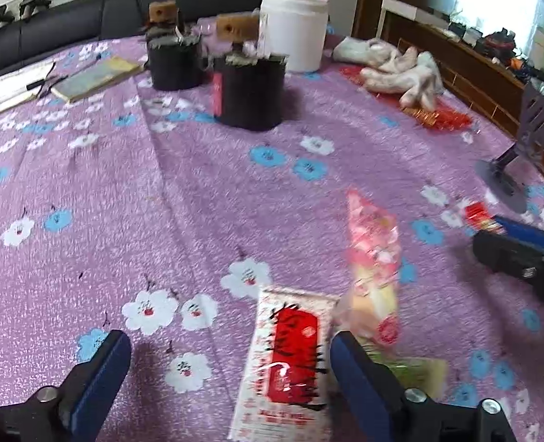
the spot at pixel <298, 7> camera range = 27.3 cm.
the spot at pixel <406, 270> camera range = 16.1 cm.
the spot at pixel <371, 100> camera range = 30.8 cm.
